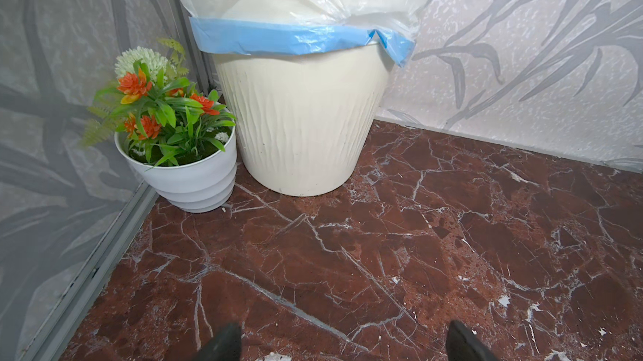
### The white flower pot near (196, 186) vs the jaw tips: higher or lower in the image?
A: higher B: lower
A: higher

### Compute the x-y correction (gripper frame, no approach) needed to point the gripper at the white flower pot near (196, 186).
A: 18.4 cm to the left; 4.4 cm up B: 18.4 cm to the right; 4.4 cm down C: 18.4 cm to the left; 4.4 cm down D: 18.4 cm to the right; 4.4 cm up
C: 18.4 cm to the left; 4.4 cm down

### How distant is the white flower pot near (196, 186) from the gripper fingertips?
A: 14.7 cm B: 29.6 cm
B: 29.6 cm

